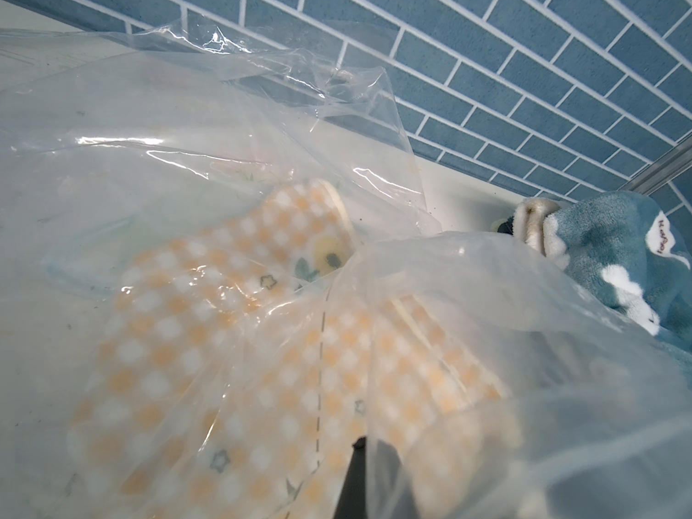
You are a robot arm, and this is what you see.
Tell me the distance from the viewpoint to the point at (x=664, y=71). Report lengths in centimeters.
Answer:
About 40.1 cm
does the camera sit more than 30 cm from the point at (x=412, y=155)
Answer:
Yes
Which one is closer to the lens, the point at (x=311, y=208) or the point at (x=174, y=346), in this image?
Answer:
The point at (x=174, y=346)
Tell me which of the point at (x=307, y=432) and the point at (x=238, y=6) sits nearer to the lens.
Answer:
The point at (x=307, y=432)
Is the point at (x=321, y=101) less than 30 cm out from the lens?
Answer:
No
How much distance lies between the point at (x=321, y=101) and the point at (x=664, y=71), point to point? Report lengths in centimeters.
Answer:
About 49.0 cm
how far away is the point at (x=412, y=155) from the point at (x=238, y=6)
Report lengths in centimeters.
Answer:
About 26.8 cm
Measure how far the point at (x=307, y=432) and the point at (x=174, y=346) are from each other. Report lengths in centimeters.
Answer:
About 10.7 cm
